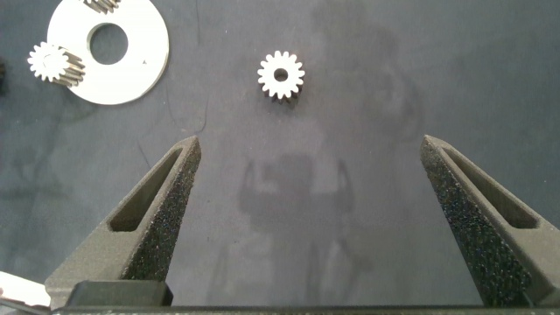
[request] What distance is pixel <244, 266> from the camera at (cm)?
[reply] ~34cm.
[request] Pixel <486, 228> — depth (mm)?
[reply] ~83mm.
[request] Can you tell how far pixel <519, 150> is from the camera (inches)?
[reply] ~13in.
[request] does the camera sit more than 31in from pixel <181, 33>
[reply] No.
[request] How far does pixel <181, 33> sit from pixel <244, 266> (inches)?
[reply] ~11in.
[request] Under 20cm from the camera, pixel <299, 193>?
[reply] No.
